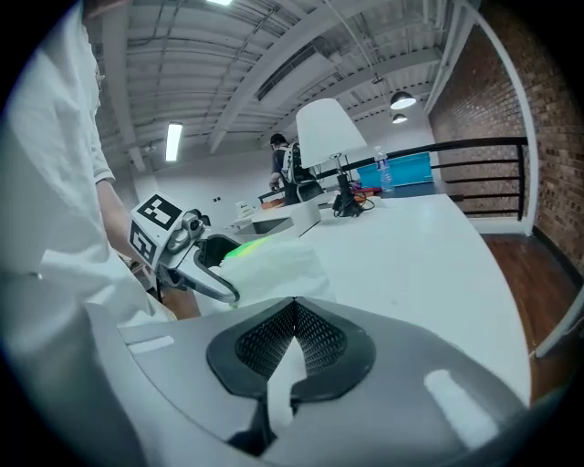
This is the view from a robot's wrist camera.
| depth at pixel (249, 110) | 260cm. |
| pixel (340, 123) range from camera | 31cm. |
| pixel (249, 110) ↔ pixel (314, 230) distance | 373cm. |
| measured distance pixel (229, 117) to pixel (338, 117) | 302cm. |
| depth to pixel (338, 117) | 31cm. |
